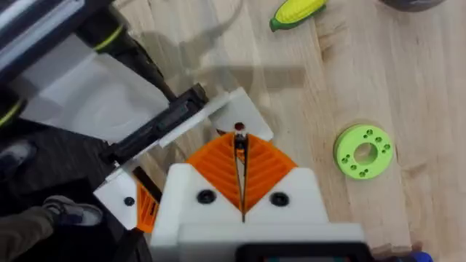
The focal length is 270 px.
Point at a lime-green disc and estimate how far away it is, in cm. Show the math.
Position in the image: (362, 164)
Endpoints: (343, 131), (383, 171)
Size in pixels = sqrt((383 - 343)**2 + (171 - 131)**2) = 57 px
Physical size ~ 9.1 cm
Depth = focal length * physical size / size in pixels = 270 * 9.1 / 57 = 43.1 cm
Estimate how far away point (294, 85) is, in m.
0.41
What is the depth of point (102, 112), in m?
0.18
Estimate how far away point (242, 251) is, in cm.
9.4
